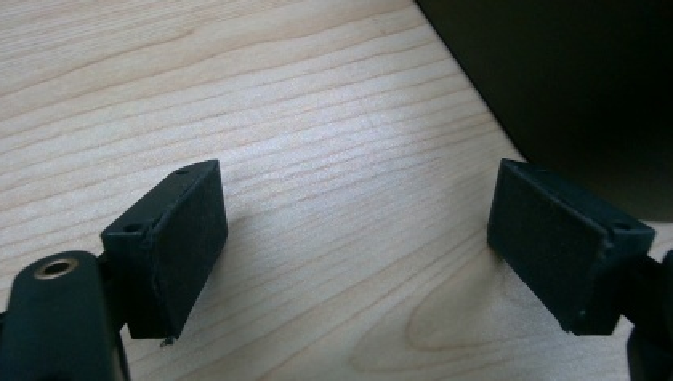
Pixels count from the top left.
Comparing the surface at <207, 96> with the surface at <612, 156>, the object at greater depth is the surface at <207, 96>.
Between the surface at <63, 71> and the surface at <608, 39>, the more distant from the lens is the surface at <63, 71>.
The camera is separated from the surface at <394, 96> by 0.122m.
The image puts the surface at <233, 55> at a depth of 0.129m.
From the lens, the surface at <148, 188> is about 0.106m away.
